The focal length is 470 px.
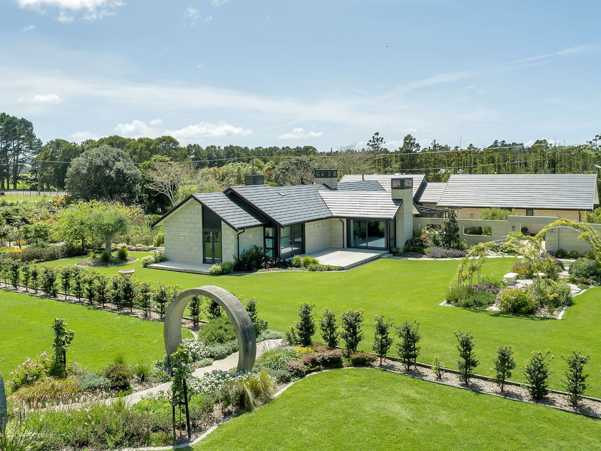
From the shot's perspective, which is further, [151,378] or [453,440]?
[151,378]

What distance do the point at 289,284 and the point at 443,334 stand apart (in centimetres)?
796

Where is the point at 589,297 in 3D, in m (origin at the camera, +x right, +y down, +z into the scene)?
(10.20, 2.52, 16.74)

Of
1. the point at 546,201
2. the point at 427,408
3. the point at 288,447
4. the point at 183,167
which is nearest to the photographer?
the point at 288,447

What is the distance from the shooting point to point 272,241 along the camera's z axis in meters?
24.7

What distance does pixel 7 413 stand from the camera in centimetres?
709

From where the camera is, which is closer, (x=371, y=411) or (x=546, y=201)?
(x=371, y=411)

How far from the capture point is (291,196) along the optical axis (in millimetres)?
27777

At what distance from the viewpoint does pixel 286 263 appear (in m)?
23.7

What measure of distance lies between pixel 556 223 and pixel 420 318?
9.59 m

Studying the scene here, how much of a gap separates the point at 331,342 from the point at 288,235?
46.1 ft

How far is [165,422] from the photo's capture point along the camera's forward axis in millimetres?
7865

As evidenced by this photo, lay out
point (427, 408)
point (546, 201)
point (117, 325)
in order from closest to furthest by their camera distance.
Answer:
point (427, 408)
point (117, 325)
point (546, 201)

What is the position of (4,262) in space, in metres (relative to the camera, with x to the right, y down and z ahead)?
(-13.06, 1.63, 20.70)

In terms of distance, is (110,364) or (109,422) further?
(110,364)

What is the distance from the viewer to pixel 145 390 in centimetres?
966

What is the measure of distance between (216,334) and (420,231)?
752 inches

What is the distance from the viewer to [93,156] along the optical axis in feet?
140

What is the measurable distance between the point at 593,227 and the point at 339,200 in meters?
13.6

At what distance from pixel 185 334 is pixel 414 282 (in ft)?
33.3

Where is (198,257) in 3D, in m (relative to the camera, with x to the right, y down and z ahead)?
(-5.29, 1.67, 24.43)

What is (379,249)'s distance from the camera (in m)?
27.6

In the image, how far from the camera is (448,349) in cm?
1168
